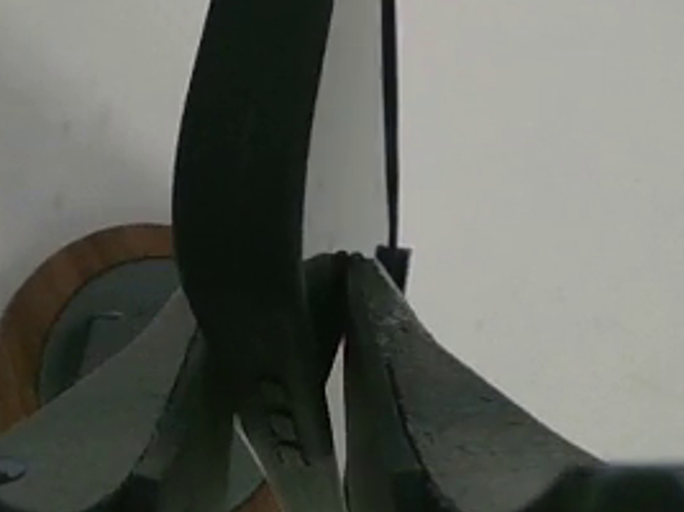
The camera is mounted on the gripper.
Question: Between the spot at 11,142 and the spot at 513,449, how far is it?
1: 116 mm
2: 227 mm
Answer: 2

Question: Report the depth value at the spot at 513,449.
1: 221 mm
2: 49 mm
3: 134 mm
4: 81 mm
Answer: 4

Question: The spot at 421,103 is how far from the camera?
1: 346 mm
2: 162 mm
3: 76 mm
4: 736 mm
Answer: 1

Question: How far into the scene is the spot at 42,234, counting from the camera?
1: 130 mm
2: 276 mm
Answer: 2

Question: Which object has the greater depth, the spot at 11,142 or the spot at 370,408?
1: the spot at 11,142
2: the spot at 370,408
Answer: 1

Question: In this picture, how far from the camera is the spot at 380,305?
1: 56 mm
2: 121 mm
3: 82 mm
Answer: 2

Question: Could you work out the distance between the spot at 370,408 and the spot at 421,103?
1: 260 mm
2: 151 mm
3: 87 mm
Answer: 1

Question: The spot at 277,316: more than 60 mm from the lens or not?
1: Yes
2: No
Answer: 1

